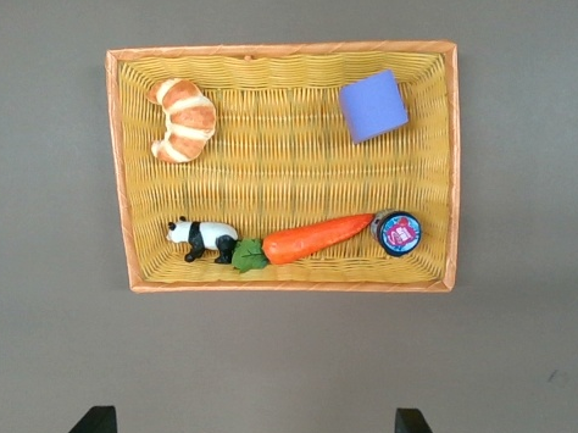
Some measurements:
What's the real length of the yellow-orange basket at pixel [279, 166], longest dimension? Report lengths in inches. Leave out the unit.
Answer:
15.7
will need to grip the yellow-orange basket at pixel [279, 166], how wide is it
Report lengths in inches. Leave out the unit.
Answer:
10.9
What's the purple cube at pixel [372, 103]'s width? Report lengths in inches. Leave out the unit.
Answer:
2.5
